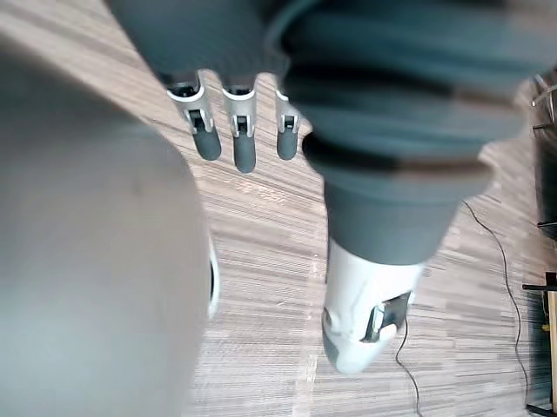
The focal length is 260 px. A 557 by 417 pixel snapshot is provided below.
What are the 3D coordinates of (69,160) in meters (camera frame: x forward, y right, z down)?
(0.080, -0.065, -0.017)

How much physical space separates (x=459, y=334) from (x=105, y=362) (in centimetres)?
112.4

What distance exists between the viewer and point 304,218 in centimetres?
70.1

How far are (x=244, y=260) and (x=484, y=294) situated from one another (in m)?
0.95

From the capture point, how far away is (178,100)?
113 millimetres

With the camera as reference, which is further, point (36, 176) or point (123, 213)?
point (123, 213)

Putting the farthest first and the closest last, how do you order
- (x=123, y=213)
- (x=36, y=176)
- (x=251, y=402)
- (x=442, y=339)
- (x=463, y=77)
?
(x=442, y=339), (x=251, y=402), (x=123, y=213), (x=36, y=176), (x=463, y=77)

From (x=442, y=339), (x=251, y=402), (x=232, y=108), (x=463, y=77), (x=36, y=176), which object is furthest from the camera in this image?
(x=442, y=339)

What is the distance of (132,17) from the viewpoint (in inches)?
2.41

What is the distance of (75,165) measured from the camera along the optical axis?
0.265 feet

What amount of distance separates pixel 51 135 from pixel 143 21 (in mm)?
45

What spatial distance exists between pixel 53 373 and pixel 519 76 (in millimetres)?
123

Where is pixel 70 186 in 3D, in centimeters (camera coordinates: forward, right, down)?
(7.8, -6.3, -0.9)

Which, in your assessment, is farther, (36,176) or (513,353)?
(513,353)

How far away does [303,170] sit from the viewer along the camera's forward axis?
0.72 metres

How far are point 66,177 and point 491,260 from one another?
132.8 cm

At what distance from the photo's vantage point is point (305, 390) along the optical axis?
0.62 m

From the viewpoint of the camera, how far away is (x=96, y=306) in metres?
0.08

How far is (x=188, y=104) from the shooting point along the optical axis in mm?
118

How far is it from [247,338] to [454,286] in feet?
2.53

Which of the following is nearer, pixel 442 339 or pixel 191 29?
pixel 191 29

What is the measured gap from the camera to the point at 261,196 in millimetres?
652

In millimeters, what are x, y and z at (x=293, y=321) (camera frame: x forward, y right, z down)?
(638, 22, 256)
